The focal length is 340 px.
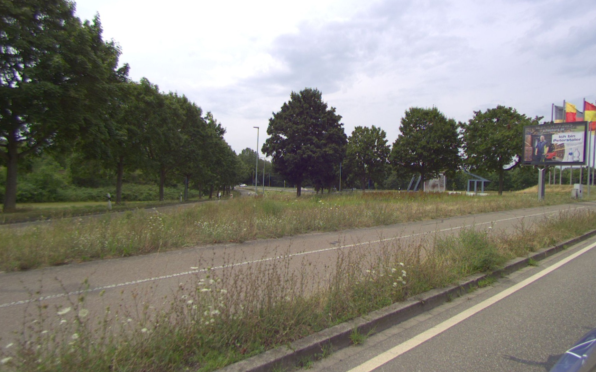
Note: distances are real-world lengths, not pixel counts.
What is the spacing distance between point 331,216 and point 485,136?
46265 mm

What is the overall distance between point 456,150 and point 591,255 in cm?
4709

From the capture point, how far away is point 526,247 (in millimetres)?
6934

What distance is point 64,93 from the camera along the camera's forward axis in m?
16.5

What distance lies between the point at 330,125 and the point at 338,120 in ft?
8.51

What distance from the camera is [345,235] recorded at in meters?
8.27

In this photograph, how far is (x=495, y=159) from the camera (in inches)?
1919

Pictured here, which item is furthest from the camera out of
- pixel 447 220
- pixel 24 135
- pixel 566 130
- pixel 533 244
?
pixel 566 130

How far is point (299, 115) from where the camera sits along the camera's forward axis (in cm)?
4618

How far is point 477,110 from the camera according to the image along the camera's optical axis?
49577mm

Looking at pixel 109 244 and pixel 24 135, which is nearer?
pixel 109 244

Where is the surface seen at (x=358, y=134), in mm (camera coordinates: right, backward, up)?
(10629, -59774, 8716)

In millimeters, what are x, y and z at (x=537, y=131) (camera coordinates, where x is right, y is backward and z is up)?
(17232, -24503, 3797)

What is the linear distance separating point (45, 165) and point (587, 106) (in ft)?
344

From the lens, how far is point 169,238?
657 centimetres

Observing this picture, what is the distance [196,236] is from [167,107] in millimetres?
26937

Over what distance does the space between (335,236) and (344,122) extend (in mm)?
42633

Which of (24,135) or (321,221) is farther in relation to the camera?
(24,135)

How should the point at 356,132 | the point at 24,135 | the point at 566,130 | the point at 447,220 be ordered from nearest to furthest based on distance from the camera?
the point at 447,220 → the point at 24,135 → the point at 566,130 → the point at 356,132

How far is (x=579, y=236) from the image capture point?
9.27 meters

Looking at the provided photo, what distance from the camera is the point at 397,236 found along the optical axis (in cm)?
848

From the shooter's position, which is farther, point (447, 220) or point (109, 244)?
point (447, 220)

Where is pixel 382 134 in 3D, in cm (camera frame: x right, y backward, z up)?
(1461, -5925, 852)
